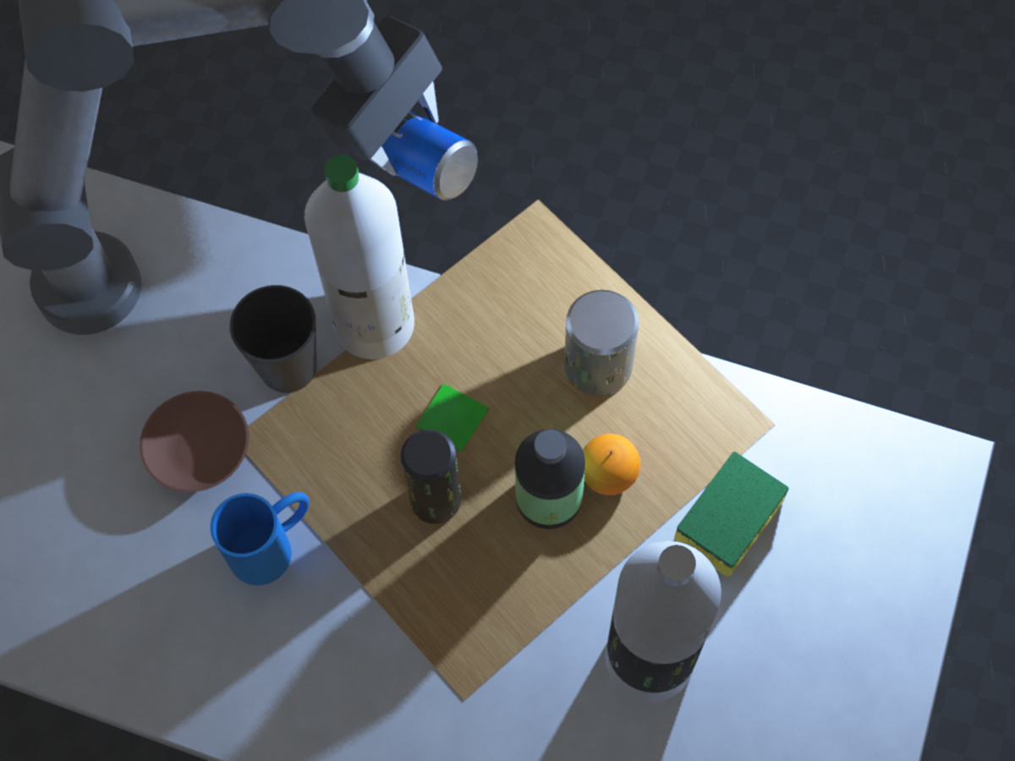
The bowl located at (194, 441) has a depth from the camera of 1.57 metres.
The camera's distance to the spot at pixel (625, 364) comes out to 1.54 metres.
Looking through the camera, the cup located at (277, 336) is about 1.61 metres away.
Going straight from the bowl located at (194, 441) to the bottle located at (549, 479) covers 0.40 metres.
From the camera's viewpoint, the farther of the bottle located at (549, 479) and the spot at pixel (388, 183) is the spot at pixel (388, 183).
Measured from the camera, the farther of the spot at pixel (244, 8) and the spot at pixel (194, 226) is the spot at pixel (194, 226).
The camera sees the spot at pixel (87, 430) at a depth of 1.59 metres.
